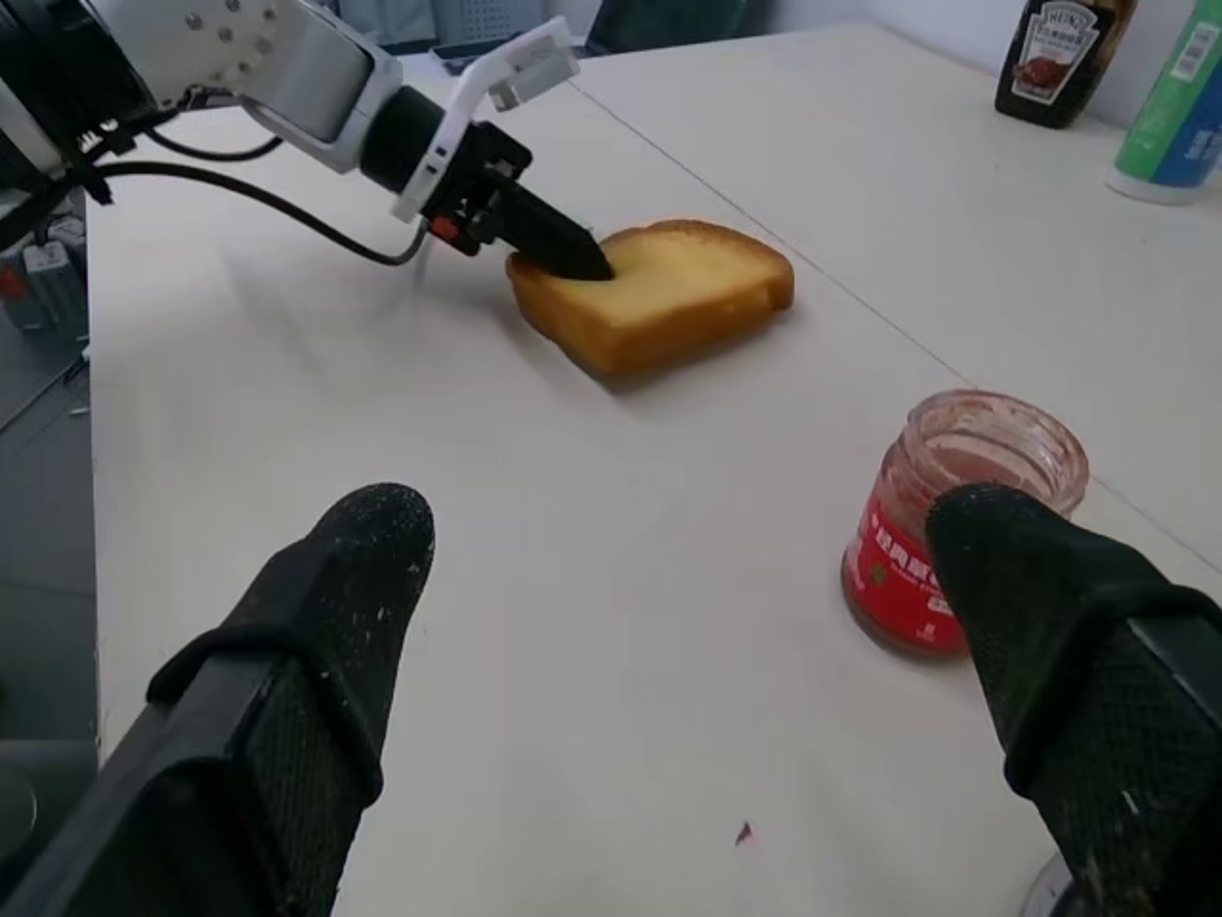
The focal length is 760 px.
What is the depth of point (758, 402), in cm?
36.5
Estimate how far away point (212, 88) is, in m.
0.325
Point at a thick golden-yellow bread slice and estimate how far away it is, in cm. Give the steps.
Position in the image: (697, 285)
Edge pixels: (533, 323), (788, 265)
Apparent size = √((788 − 533)² + (323 − 265)²) = 262 px
Real size ≈ 14.3 cm
Distance = focal length × real size ÷ apparent size = 760 × 14.3 ÷ 262 = 41.5 cm
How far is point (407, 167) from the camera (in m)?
0.368
